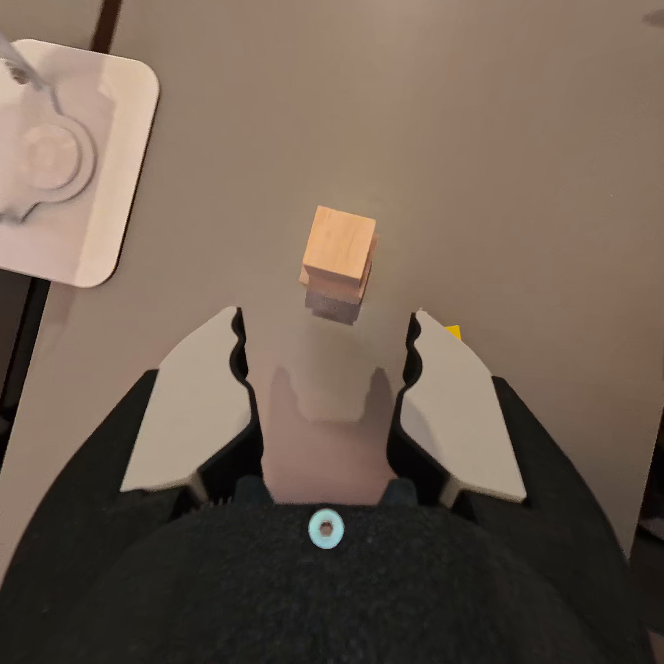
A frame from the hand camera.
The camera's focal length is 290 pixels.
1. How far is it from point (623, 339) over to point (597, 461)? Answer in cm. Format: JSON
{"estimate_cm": 11.1}
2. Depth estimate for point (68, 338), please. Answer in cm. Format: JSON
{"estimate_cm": 27.8}
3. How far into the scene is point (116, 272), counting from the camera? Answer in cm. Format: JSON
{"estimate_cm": 27.8}
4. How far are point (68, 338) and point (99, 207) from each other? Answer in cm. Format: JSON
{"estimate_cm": 13.1}
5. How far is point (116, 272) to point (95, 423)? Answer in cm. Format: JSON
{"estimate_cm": 14.7}
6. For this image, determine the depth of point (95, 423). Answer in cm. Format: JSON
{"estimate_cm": 27.6}
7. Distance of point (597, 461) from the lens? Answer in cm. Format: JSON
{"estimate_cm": 25.7}
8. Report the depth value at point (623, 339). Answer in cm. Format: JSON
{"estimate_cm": 25.9}
